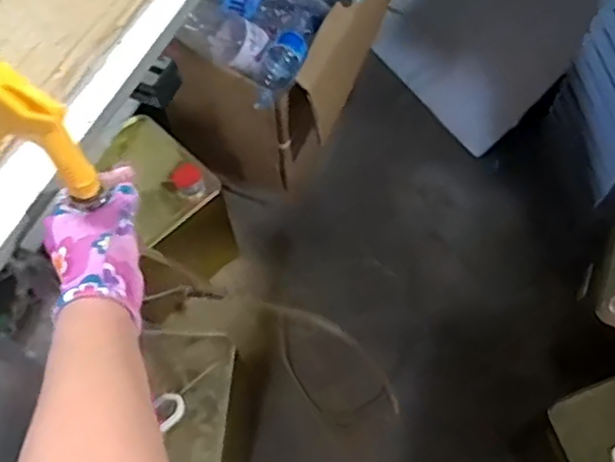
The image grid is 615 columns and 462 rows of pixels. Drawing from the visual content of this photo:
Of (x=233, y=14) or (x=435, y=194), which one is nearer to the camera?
(x=233, y=14)

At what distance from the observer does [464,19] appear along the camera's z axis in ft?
4.851

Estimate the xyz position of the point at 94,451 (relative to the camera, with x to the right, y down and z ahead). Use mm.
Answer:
(-97, 101, 320)

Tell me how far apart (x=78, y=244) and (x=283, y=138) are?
0.835 m

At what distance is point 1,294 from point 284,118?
711 mm

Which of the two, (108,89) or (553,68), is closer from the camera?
(108,89)

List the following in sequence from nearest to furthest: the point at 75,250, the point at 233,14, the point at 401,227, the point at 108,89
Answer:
the point at 75,250
the point at 108,89
the point at 233,14
the point at 401,227

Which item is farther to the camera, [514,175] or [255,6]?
[514,175]

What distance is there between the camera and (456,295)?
1521 mm

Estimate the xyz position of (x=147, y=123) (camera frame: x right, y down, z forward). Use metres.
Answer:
(-0.304, -0.211, 1.268)

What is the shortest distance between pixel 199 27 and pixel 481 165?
816 millimetres

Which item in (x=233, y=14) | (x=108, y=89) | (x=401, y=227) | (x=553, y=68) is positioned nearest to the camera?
(x=108, y=89)

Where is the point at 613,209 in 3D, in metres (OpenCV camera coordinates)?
(0.598, -0.042, 1.189)

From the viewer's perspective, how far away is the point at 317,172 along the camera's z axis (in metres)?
1.575

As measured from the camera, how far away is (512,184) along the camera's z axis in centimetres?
149.0

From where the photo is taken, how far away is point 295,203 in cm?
156.6

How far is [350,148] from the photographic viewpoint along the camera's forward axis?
159.3cm

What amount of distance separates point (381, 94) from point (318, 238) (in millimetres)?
420

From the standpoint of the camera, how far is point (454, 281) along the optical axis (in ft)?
5.024

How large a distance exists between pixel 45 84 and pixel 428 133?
1.187m

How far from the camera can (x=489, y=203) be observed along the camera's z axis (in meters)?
1.517

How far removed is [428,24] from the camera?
1.552 metres

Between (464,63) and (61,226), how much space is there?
50.26 inches
